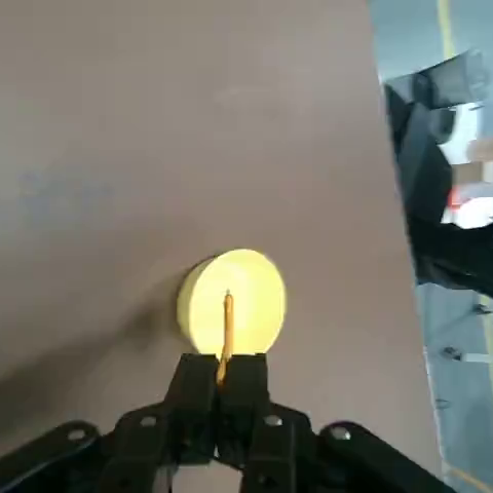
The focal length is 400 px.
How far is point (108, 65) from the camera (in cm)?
35.1
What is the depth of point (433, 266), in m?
0.980
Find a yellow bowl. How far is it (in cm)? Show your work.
Location: (244, 272)
Edges: (176, 309), (284, 297)
Size in the image = sqrt((284 - 176)**2 + (309 - 297)**2) = 109 px
True size ~ 11.6 cm
Distance from the camera = focal length * true size / size in the image = 400 * 11.6 / 109 = 42.6 cm
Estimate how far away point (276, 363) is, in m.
0.486
